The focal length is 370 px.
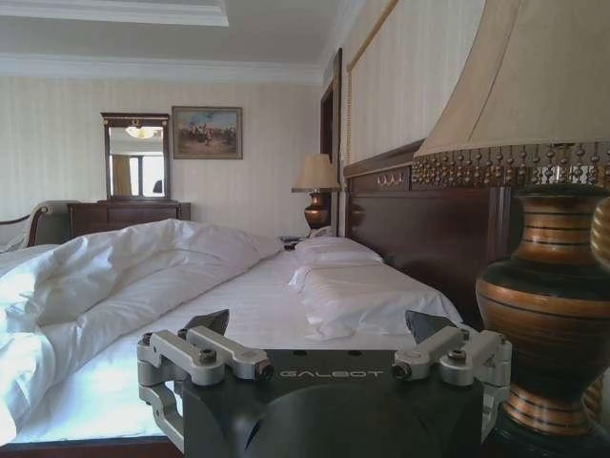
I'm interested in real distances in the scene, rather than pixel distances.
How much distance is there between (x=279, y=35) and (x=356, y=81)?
1325mm

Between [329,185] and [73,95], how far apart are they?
10.444ft

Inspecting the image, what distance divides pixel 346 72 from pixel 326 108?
3.717 ft

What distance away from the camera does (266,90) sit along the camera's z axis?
4319 mm

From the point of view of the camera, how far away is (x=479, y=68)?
50.5 centimetres

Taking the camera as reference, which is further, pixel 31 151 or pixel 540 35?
pixel 31 151

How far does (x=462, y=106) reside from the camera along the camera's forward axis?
512mm

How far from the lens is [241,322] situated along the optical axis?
116.9 centimetres

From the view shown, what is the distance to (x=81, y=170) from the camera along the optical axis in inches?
165.75

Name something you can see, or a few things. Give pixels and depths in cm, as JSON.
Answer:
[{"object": "bed", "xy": [237, 306], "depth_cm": 132.8}]

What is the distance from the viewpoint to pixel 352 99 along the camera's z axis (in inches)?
111.24

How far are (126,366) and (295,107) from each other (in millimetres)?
3903

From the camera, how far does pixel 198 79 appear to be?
166.80 inches

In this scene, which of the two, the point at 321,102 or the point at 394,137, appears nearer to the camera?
the point at 394,137

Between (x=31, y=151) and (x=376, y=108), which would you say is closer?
(x=376, y=108)

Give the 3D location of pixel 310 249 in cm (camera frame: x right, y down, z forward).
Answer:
(5.6, 9.6, 209.6)

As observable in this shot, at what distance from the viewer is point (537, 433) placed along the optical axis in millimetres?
551

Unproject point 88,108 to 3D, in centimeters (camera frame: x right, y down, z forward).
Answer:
(-238.5, -139.7, 415.7)
